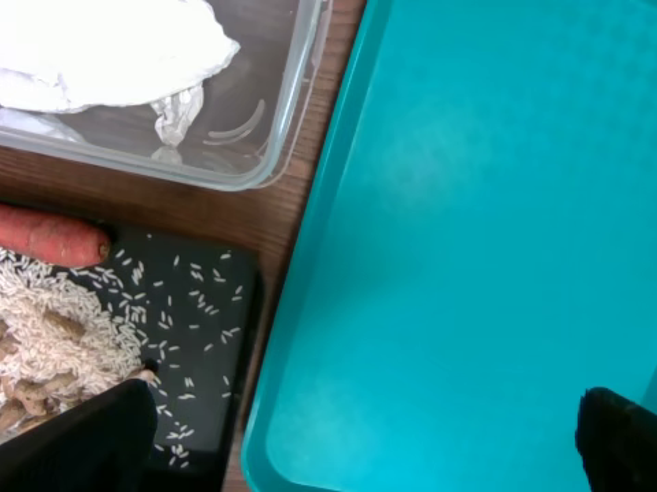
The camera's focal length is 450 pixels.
How far must the fingertips go to be at the carrot? [centimeters] Answer: 23.6 cm
how far forward must the claw go to be level with the white tissue wad at x=73, y=55
[centimeters] Answer: 16.7 cm
With respect to the gripper, is the white tissue wad at x=73, y=55 located on the left or on the right? Answer: Left
To center the gripper's aim on the white tissue wad at x=73, y=55, which vertical direction in the camera picture? Answer: Up
